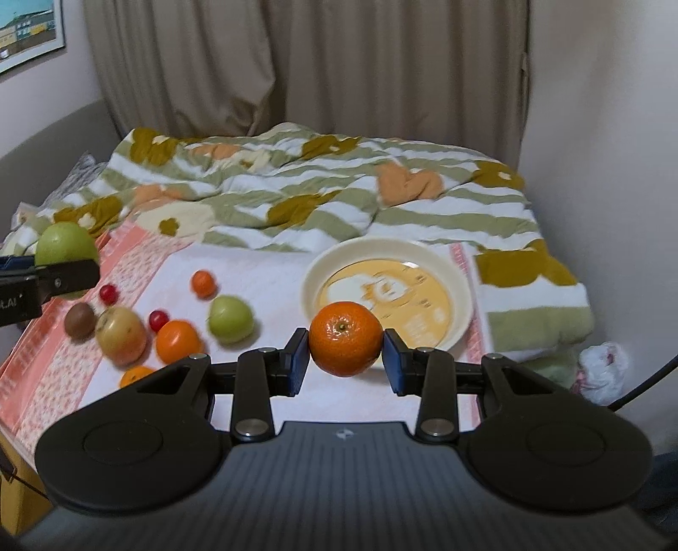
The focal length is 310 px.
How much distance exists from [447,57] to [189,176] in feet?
3.788

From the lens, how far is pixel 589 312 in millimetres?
458

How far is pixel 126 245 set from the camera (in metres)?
0.507

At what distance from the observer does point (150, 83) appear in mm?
1226

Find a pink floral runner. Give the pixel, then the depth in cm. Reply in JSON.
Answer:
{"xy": [140, 259], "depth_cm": 46.9}

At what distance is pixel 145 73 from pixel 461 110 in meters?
1.603

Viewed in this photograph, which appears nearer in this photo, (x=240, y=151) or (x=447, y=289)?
(x=447, y=289)

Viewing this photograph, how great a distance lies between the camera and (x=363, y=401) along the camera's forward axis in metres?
0.290

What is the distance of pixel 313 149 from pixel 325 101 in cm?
36.5

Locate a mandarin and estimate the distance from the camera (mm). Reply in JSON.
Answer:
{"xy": [345, 339], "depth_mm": 128}

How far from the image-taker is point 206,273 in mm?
397

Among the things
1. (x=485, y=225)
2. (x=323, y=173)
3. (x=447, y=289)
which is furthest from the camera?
(x=323, y=173)

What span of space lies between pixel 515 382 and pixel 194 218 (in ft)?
3.014

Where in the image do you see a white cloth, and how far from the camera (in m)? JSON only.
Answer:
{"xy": [263, 271], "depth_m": 0.436}

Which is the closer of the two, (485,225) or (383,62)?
(485,225)

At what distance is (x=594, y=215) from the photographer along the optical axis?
0.685 m

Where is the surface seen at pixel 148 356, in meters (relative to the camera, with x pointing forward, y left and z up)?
(0.327, 0.242, -0.119)

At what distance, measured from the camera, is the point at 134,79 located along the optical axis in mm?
1195

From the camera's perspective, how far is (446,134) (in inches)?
53.93

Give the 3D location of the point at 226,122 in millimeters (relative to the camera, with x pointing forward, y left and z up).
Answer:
(1353, 564, 665)
